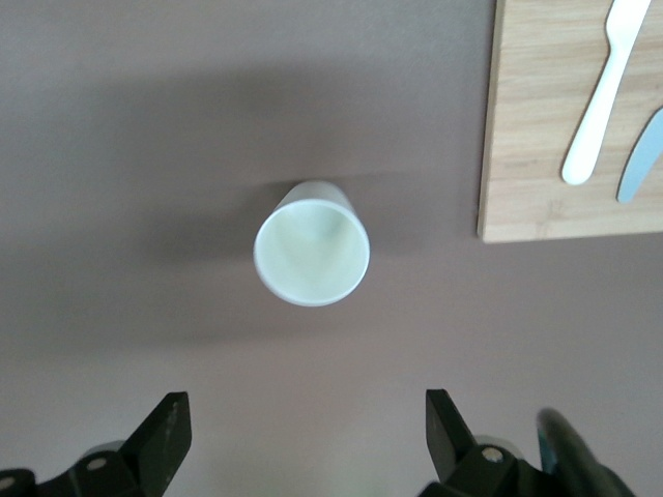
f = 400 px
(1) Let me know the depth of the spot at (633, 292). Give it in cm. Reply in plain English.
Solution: From the lens, the spot at (633, 292) is about 37.5 cm away.
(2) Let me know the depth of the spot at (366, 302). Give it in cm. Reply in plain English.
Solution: From the lens, the spot at (366, 302) is about 37.7 cm away.
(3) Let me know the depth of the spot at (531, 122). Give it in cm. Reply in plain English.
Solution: From the lens, the spot at (531, 122) is about 29.4 cm away.
